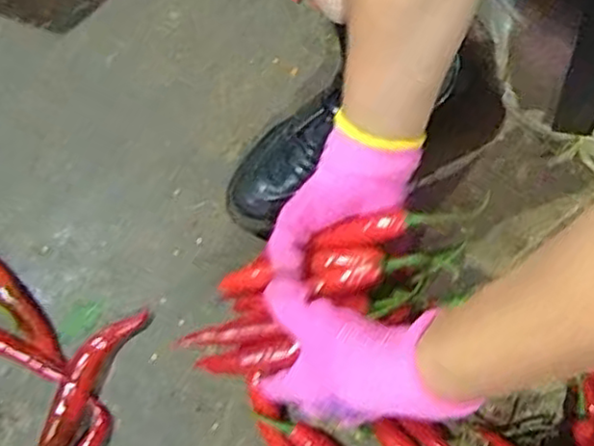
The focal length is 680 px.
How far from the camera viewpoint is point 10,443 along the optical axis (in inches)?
22.79

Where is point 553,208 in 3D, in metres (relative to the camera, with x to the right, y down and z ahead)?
(0.223, -0.012, 0.575)

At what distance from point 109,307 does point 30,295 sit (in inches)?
2.69

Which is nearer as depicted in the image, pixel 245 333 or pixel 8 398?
pixel 245 333

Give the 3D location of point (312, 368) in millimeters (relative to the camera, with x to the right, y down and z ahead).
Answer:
(10, 91, 431)

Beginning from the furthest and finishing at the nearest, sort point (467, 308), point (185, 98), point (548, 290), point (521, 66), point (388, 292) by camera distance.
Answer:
point (185, 98) → point (521, 66) → point (388, 292) → point (467, 308) → point (548, 290)

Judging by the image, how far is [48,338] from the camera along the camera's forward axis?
585 mm

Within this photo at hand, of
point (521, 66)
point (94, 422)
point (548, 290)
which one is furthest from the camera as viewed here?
point (94, 422)

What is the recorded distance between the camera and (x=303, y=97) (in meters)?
0.63

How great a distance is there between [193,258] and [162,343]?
0.07 meters

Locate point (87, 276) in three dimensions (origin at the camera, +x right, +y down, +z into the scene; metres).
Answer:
(-0.180, 0.046, 0.608)

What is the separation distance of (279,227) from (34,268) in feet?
0.83

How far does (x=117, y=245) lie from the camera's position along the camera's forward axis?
2.015 feet

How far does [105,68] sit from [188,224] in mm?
182

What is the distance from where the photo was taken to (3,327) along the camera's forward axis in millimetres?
588

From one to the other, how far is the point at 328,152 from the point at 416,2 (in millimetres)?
144

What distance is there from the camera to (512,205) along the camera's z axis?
581 millimetres

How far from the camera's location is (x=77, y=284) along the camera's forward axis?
60.6 cm

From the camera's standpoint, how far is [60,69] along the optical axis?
67.0cm

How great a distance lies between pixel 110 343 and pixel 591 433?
391 mm

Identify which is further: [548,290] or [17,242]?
[17,242]

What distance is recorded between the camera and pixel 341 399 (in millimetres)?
416

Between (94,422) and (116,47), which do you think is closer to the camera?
(94,422)
